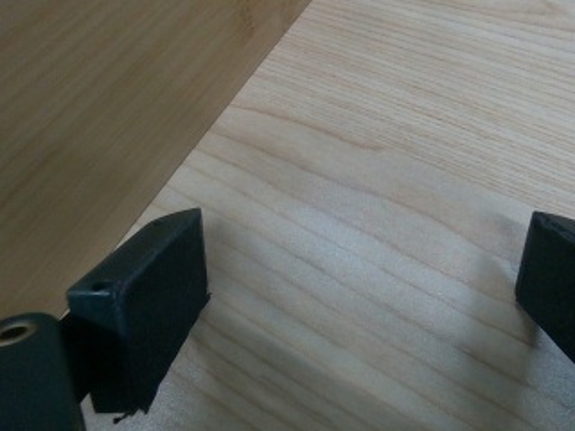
the surface at (232, 349) depth from viewpoint ... 9.6 cm
the box wall seen at (69, 117) z distance from camera ... 8.8 cm
range offset the surface at (451, 97) behind the surface at (559, 209) ... 2.1 cm
